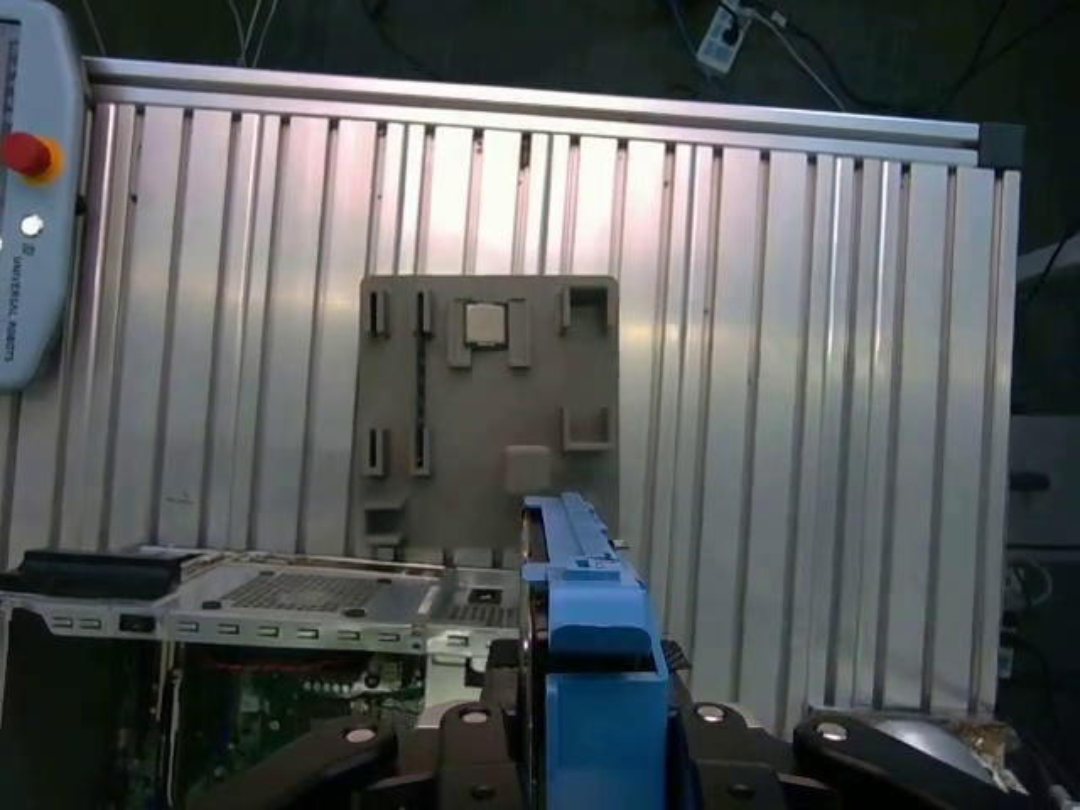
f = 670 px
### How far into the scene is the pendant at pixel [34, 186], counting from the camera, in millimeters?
About 500 mm.

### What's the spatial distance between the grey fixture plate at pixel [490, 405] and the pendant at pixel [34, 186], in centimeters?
Close to 38.2 cm.

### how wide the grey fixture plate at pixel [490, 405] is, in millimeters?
It's about 207 mm across.

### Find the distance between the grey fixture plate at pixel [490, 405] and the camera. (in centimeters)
53.4 cm from the camera.

